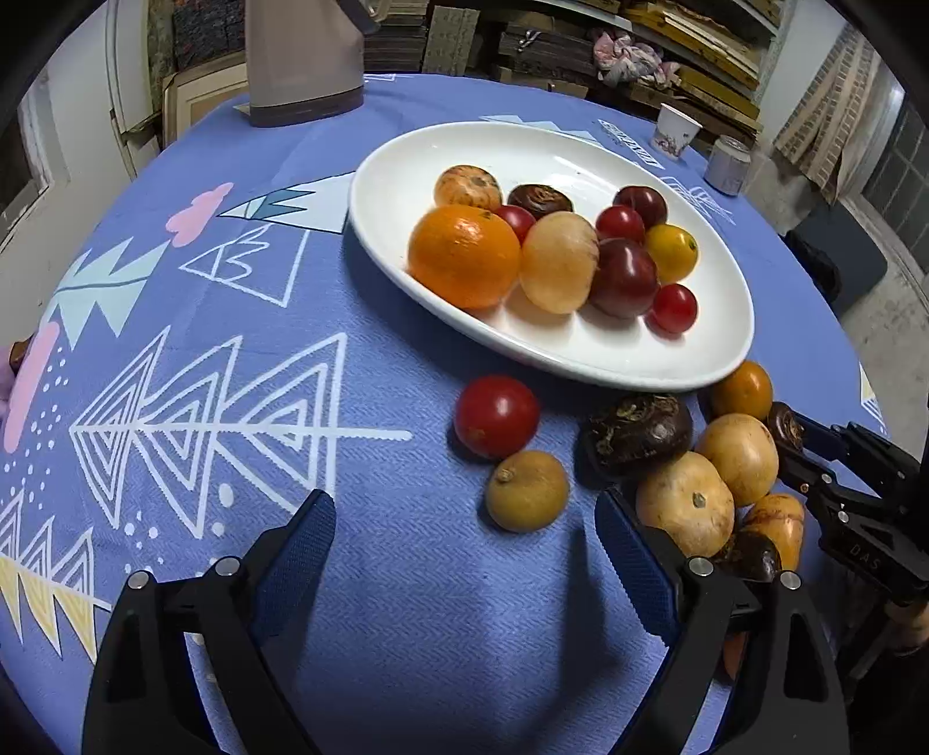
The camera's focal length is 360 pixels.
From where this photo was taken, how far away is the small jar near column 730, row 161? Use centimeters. 33.4 centimeters.
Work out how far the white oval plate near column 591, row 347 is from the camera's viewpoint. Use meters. 0.161 meters.
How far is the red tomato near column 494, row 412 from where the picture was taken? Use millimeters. 117 millimeters.
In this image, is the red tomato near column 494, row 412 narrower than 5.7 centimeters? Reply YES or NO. YES.
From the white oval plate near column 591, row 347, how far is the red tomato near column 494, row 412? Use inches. 2.9 inches.
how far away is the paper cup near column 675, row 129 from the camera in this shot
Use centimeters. 36.3 centimeters.
